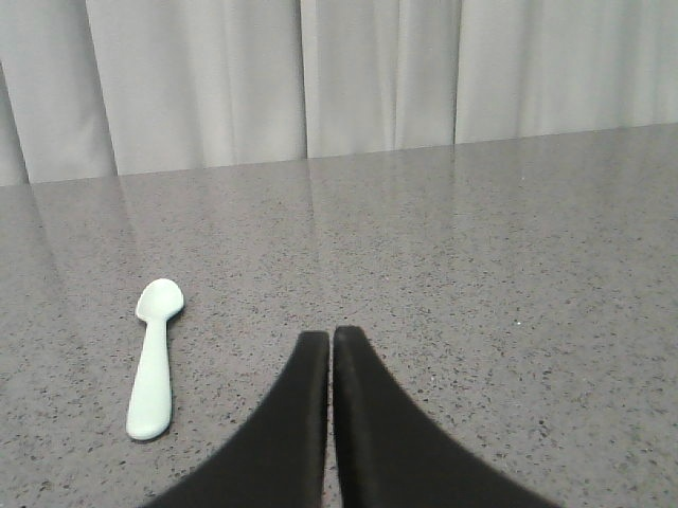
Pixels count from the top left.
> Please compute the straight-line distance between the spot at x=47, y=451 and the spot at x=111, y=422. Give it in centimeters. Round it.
3 centimetres
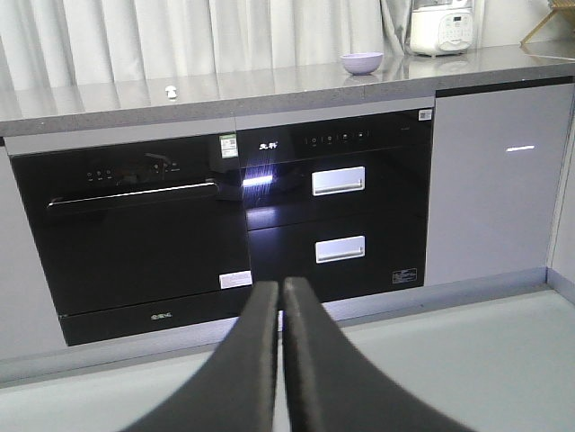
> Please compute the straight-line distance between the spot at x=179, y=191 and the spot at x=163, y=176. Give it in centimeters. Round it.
6 centimetres
